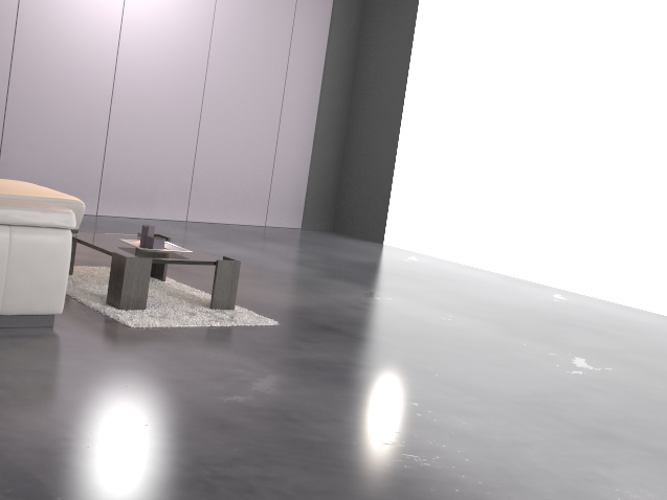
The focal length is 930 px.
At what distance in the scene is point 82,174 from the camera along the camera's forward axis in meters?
8.54

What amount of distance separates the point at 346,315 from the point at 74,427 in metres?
2.74

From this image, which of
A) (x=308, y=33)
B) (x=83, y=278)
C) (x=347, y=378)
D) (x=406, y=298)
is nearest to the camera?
(x=347, y=378)

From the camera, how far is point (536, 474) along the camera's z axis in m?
3.13

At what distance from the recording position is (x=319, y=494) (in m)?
2.66

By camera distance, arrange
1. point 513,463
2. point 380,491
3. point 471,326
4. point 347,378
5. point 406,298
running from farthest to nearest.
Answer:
1. point 406,298
2. point 471,326
3. point 347,378
4. point 513,463
5. point 380,491

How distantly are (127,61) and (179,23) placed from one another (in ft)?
2.24

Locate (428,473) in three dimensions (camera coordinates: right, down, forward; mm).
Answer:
(297, 698, 2975)

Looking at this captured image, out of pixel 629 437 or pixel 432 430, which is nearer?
pixel 432 430

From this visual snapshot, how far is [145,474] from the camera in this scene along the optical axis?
2.60 meters

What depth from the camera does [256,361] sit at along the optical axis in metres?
4.06

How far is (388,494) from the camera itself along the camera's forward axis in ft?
9.00

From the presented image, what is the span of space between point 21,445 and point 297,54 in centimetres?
771

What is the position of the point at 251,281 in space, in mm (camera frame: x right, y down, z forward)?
(-545, 211, 6183)

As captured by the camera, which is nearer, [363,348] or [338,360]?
[338,360]

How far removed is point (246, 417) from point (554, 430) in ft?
4.09

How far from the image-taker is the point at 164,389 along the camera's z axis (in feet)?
11.2

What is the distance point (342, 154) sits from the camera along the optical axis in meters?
10.6

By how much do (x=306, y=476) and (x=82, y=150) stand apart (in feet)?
20.8

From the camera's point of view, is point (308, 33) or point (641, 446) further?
point (308, 33)

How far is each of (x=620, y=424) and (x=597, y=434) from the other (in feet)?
0.87

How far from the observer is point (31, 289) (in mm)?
3979

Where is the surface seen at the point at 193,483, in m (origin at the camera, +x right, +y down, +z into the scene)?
(-0.39, 0.64, 2.59)
